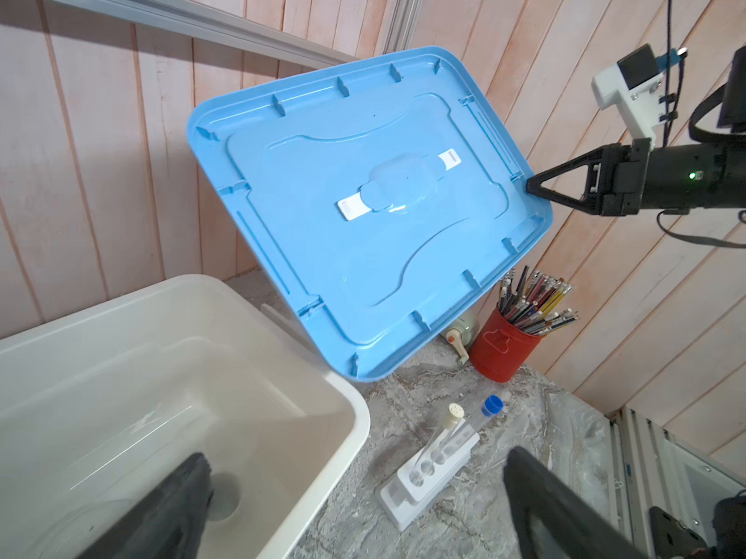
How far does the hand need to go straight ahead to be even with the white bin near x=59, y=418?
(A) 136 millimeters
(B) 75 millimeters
A
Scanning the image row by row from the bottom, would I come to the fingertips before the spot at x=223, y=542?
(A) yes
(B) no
B
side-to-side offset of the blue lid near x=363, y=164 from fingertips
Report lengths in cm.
1.1 centimeters right
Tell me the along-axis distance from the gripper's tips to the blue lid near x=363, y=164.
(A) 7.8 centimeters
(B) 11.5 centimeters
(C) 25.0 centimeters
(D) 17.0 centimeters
C
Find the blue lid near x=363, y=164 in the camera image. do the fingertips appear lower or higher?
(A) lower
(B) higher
A
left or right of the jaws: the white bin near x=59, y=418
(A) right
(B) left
B
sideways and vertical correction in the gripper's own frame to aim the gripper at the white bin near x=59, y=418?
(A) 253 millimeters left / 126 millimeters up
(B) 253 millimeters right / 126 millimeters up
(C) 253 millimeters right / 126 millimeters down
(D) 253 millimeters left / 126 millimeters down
D
